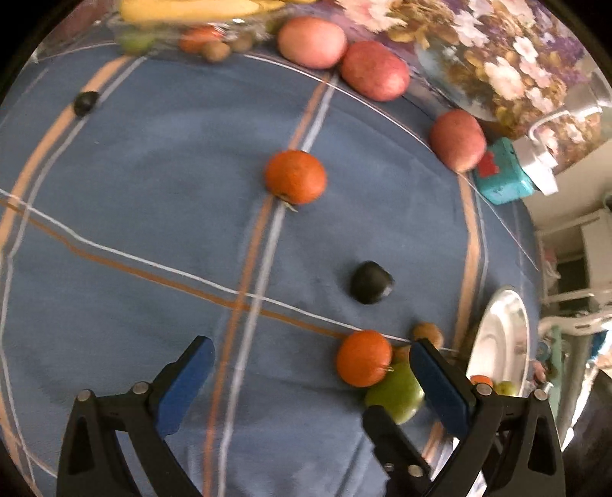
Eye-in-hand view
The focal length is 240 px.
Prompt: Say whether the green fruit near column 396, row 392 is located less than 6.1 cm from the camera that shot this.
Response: No.

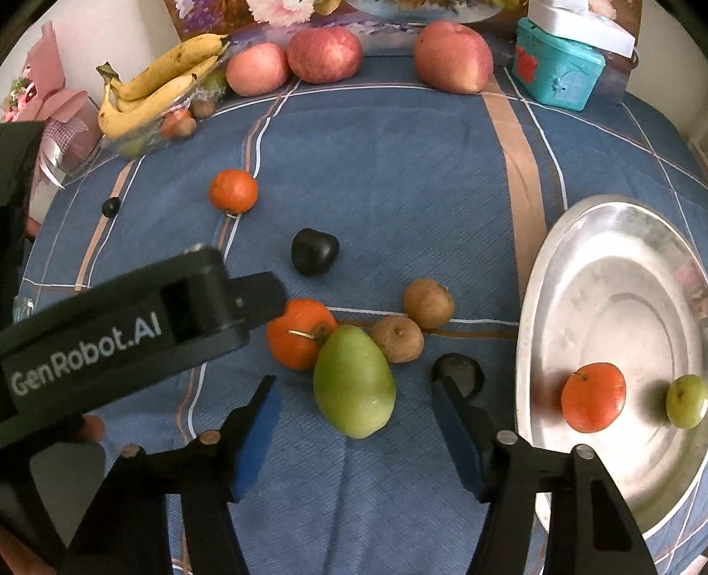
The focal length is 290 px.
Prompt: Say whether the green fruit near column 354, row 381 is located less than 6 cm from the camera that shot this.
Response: No.

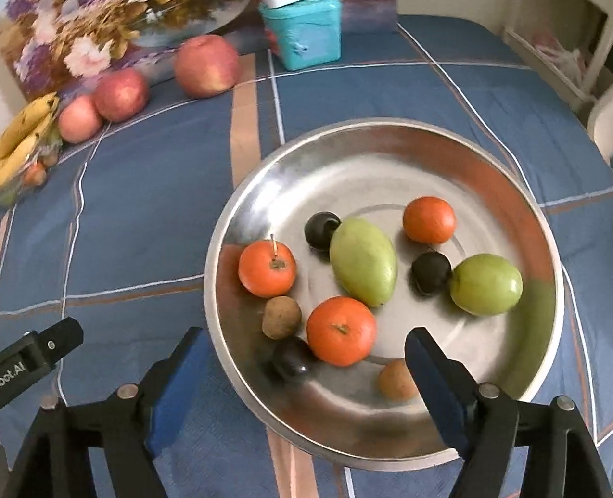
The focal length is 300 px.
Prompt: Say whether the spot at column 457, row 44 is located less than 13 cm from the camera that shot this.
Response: No.

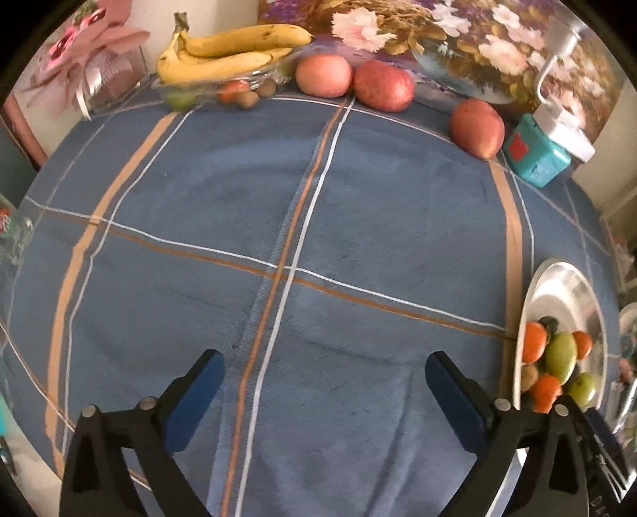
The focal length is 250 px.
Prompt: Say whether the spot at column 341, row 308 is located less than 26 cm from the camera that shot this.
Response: Yes.

